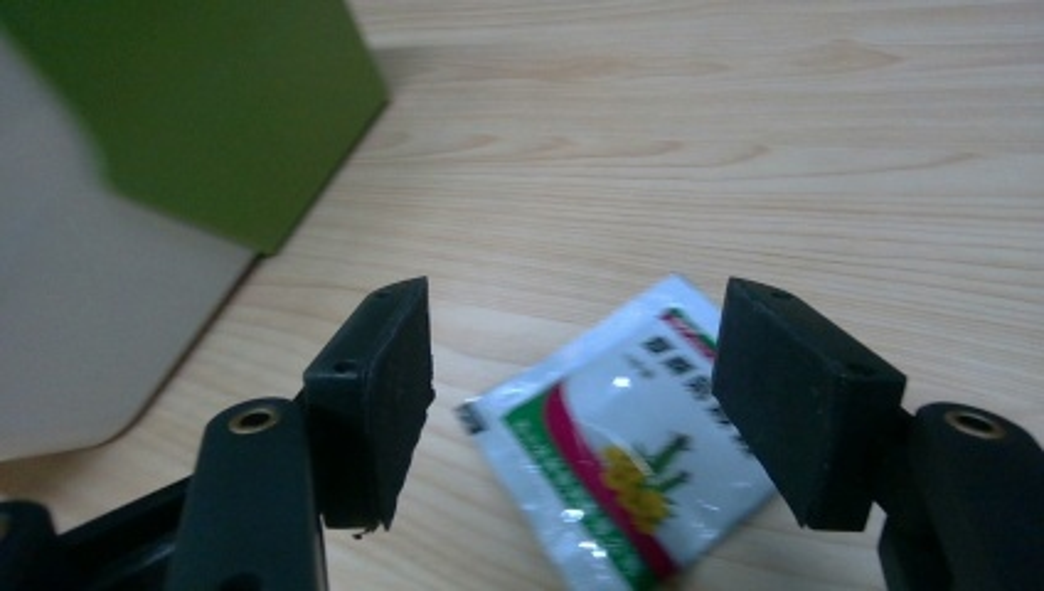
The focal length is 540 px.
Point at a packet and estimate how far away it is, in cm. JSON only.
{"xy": [631, 476], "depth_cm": 13.3}
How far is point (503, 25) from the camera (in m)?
0.321
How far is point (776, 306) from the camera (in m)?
0.088
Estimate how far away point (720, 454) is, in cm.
13.2
